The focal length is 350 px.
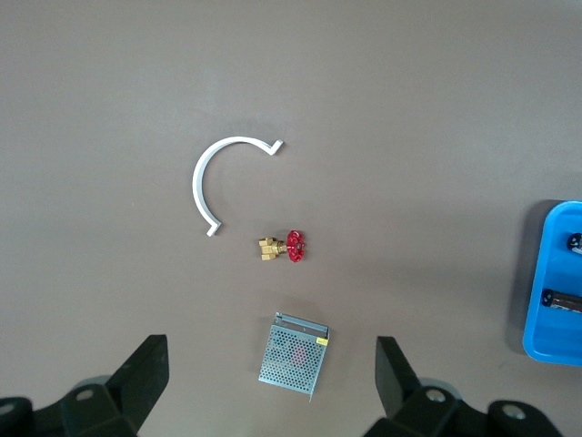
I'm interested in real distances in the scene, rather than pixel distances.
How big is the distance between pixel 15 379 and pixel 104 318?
24.4 cm

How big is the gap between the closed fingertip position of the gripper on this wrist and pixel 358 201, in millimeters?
449

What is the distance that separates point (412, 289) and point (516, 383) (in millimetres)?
250

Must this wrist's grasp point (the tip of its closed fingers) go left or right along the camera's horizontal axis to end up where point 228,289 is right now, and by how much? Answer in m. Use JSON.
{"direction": "left", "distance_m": 0.107}

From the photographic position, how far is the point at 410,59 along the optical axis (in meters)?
0.543

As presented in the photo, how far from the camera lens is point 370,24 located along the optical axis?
1.774ft

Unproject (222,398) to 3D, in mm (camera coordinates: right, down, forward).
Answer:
(-137, 337, 672)

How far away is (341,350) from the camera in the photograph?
2.072 ft

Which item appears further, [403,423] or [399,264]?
[399,264]

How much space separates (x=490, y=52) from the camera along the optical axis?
0.530 metres

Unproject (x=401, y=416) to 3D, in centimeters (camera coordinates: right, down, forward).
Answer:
(2.9, 5.2, 9.3)

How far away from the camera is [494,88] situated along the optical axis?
538mm

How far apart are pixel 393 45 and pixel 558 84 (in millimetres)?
255

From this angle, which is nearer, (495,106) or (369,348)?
(495,106)

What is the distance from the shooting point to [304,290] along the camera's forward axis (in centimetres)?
62.1

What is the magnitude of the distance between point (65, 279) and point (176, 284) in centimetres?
22.0

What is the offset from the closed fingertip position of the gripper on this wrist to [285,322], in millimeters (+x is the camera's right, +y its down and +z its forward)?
(-4, 113, 452)

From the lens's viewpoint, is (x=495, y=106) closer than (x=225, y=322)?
Yes

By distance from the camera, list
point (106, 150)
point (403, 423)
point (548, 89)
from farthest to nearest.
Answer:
point (106, 150)
point (548, 89)
point (403, 423)

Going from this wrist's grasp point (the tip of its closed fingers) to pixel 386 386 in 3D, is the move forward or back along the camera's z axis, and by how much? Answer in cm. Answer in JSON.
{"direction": "back", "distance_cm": 3.2}

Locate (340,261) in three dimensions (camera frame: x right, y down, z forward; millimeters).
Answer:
(80, 67, 606)

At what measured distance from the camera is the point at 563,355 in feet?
1.865

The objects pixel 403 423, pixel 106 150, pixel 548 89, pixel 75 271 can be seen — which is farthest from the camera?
pixel 75 271

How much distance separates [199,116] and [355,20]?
0.291 meters

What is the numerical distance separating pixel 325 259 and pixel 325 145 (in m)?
0.192

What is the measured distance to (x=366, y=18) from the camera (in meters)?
0.540

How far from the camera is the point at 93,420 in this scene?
90 millimetres
